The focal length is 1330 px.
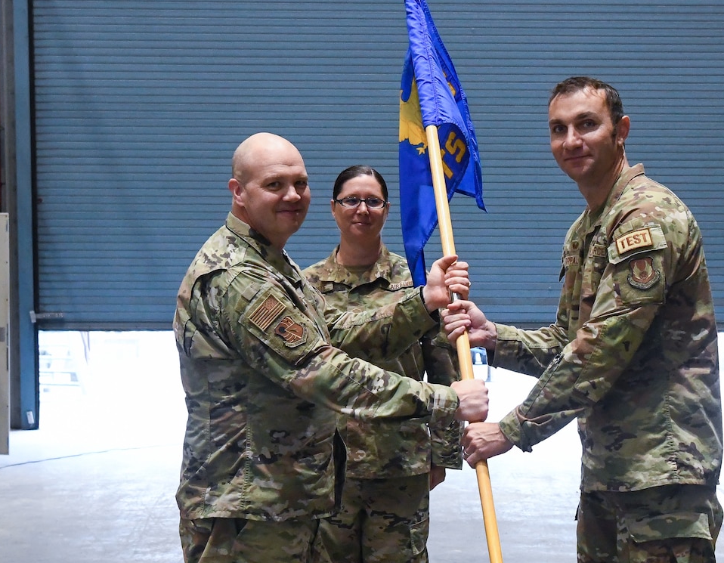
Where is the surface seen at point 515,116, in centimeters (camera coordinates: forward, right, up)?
(1367, 156, 167)

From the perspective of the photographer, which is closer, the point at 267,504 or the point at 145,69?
the point at 267,504

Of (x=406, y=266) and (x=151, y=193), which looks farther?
(x=151, y=193)

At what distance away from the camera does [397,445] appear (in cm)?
431

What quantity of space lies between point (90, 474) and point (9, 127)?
14.6 feet

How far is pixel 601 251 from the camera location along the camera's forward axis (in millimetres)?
3497

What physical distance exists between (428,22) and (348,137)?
30.5 ft

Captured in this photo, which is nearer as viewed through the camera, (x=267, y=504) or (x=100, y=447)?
(x=267, y=504)

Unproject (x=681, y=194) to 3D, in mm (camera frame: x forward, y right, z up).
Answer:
(13075, 3150, 857)

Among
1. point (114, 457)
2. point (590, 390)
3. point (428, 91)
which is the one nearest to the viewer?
point (590, 390)

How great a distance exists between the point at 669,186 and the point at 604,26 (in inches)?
70.1

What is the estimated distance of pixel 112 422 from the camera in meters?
15.1

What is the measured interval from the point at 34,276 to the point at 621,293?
446 inches

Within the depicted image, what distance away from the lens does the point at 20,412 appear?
1409cm

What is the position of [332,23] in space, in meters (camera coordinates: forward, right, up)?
(13.82, -0.29, 2.60)

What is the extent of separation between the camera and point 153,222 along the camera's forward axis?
13800mm

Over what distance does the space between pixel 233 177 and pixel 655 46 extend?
10.9 metres

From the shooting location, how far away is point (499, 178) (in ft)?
44.9

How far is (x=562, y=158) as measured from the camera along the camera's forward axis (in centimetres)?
357

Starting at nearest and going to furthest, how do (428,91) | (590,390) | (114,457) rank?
1. (590,390)
2. (428,91)
3. (114,457)

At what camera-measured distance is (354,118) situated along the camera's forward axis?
1377cm

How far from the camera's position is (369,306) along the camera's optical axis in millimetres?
4685

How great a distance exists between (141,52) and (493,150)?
3.71 meters
